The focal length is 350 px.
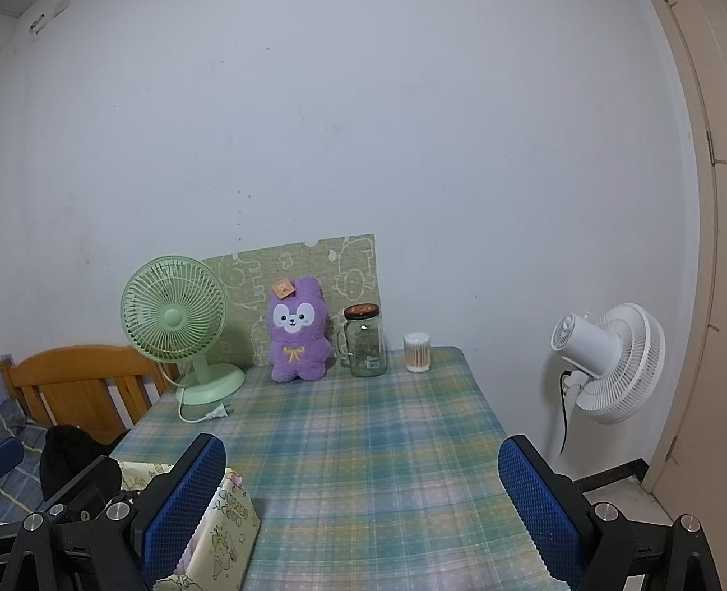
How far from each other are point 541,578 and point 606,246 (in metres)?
0.82

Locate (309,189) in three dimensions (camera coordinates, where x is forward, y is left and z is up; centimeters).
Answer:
(72.6, 11.6, 23.4)

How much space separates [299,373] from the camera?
70.8 centimetres

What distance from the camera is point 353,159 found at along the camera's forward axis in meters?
0.71

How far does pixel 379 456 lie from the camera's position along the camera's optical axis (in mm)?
456

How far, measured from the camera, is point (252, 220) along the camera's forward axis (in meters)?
0.74

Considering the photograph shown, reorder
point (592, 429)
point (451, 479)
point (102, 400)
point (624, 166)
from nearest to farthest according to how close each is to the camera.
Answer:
1. point (451, 479)
2. point (624, 166)
3. point (102, 400)
4. point (592, 429)

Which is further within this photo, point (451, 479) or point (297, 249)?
point (297, 249)

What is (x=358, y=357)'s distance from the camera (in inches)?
27.22

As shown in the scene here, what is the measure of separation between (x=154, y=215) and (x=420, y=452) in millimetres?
782

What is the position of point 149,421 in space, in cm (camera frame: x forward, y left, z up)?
(59.0, 45.4, -25.2)

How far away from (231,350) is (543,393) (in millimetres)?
852

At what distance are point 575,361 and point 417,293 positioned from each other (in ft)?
1.29

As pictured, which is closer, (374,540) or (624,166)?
(374,540)

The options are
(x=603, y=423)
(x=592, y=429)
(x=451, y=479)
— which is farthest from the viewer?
(x=592, y=429)

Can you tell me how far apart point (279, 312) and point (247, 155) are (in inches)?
14.34

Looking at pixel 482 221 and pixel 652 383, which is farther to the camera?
pixel 482 221

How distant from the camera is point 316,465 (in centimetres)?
45.0

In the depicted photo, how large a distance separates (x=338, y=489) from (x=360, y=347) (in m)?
0.33

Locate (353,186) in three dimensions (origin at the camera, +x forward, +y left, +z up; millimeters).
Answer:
(725, 21, 237)

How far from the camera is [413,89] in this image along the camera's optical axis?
2.187 feet

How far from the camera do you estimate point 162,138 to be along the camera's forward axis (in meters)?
0.68

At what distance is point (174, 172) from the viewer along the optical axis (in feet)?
2.30
